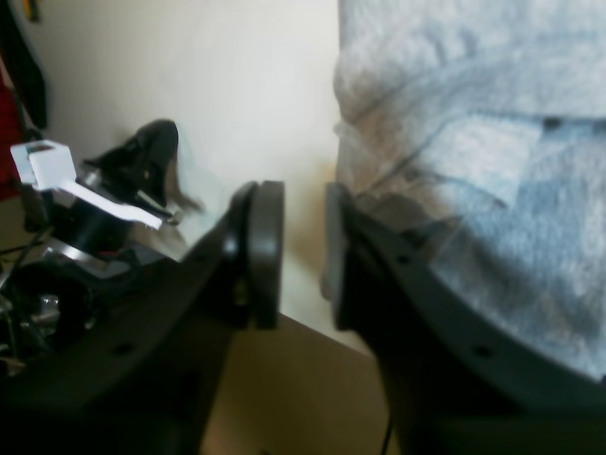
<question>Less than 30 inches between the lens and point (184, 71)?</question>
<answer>yes</answer>
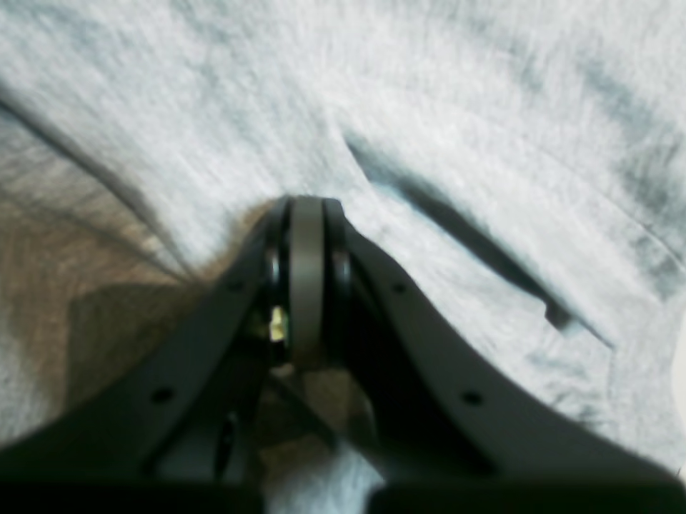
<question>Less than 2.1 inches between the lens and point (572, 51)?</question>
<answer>no</answer>
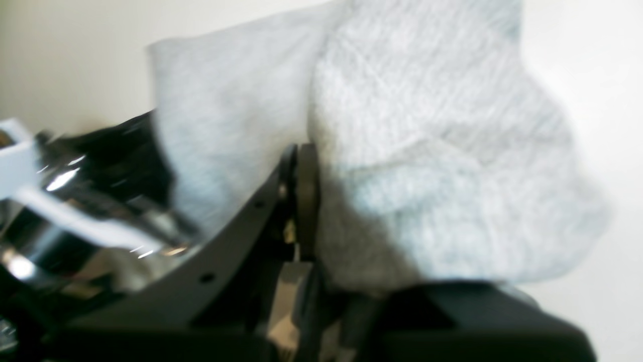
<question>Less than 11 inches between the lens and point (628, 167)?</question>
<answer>yes</answer>
